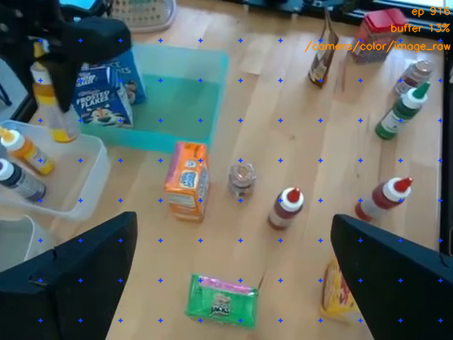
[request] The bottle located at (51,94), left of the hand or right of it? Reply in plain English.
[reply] For alignment with the bottle located at (51,94), the direction of travel is left.
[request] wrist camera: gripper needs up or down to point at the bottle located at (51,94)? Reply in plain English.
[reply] Per the wrist feed, pointing the jaws at the bottle located at (51,94) needs a move up.
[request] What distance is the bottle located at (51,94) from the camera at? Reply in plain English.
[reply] The distance between the lens and the bottle located at (51,94) is 33.1 cm.
